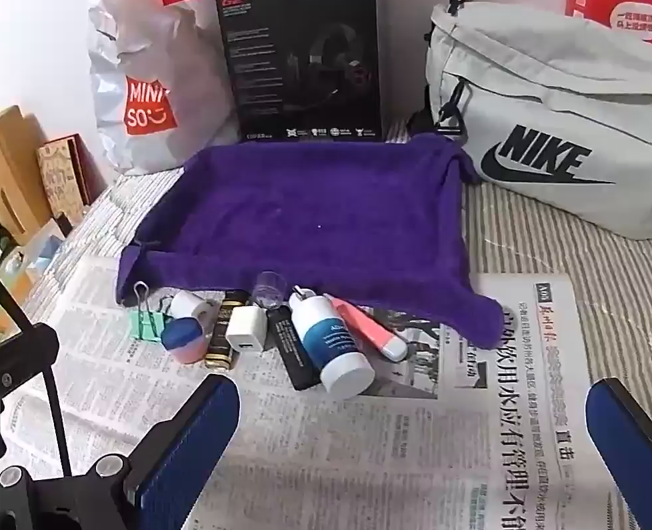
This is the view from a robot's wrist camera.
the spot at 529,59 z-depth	35 centimeters
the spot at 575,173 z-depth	34 centimeters
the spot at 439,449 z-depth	24 centimeters
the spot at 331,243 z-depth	40 centimeters
